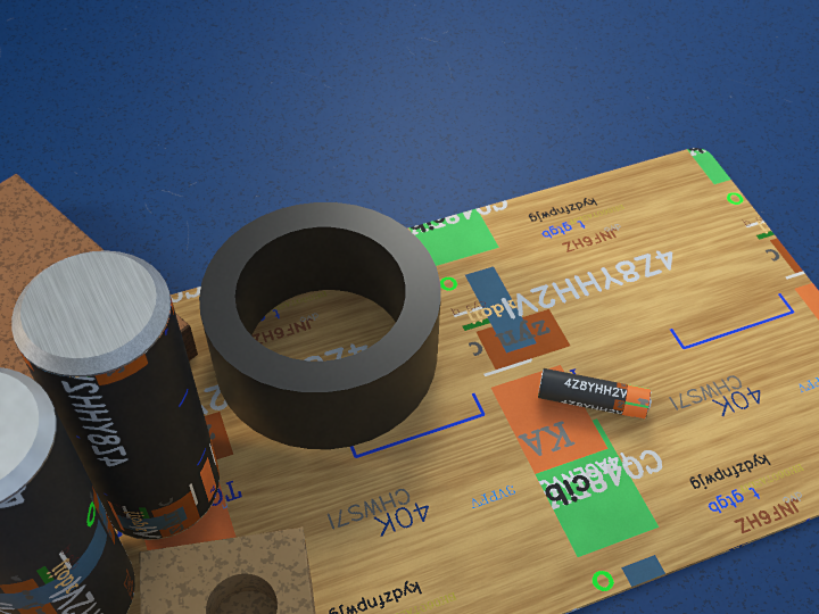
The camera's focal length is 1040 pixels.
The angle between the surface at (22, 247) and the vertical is 90°.
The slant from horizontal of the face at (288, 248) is 90°.
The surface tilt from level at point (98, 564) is 90°.
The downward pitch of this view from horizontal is 53°.
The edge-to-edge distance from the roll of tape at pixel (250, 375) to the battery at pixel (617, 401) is 5.0 cm.
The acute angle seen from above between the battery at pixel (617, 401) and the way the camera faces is 78°.
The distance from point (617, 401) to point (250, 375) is 16.6 cm.
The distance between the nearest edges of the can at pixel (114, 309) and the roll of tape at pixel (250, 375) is 2.1 cm.
